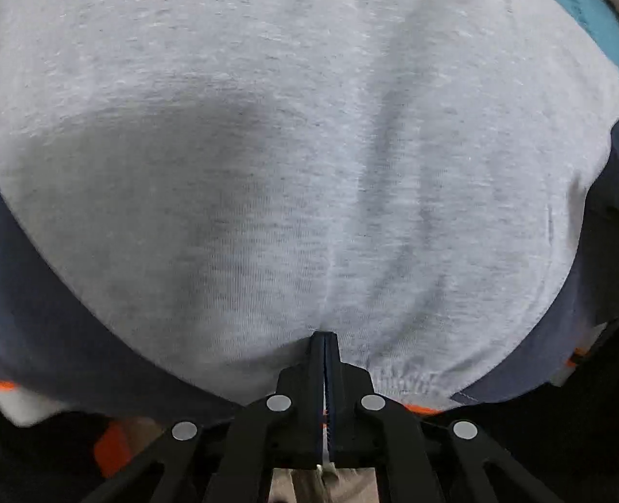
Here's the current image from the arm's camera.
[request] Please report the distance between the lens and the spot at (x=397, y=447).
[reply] 5.7 centimeters
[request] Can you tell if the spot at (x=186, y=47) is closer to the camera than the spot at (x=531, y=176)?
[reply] Yes
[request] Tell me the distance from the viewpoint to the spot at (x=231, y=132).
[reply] 10.8 centimeters
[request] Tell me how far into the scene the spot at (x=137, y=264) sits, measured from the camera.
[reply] 10.5 centimeters
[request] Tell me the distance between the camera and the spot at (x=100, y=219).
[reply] 10.1 centimeters
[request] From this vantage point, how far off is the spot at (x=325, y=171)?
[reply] 11.6 centimeters
